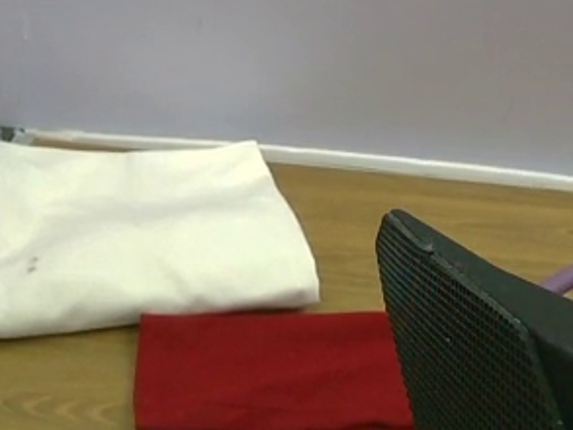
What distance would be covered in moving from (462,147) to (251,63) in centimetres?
22.8

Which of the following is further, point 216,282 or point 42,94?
point 42,94

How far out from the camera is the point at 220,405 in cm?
51.4

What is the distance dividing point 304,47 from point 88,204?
0.830ft

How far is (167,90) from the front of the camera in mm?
758

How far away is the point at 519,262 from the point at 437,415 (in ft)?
1.911

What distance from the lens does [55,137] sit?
77.6cm

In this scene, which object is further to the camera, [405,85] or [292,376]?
[405,85]

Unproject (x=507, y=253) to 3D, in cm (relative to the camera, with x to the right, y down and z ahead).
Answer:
(18.7, 3.1, 68.9)

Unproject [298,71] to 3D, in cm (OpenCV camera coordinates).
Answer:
(1.1, -14.0, 74.1)

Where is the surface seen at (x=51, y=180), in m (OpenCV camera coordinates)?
(-0.205, -0.029, 0.650)

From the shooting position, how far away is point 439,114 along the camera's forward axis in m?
0.766

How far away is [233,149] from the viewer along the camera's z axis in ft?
2.395

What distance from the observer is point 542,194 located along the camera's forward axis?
0.766m

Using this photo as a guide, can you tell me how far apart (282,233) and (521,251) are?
0.721 feet

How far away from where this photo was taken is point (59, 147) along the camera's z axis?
75.5 cm

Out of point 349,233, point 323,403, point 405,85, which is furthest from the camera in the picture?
point 405,85

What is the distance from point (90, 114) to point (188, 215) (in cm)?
22.4

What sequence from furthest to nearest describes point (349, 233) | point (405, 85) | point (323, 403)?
point (405, 85) > point (349, 233) > point (323, 403)

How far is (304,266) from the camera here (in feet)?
1.931

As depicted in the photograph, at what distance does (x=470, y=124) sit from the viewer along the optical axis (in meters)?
0.772

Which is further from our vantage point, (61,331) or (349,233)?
(349,233)

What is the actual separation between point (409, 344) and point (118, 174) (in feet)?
1.889
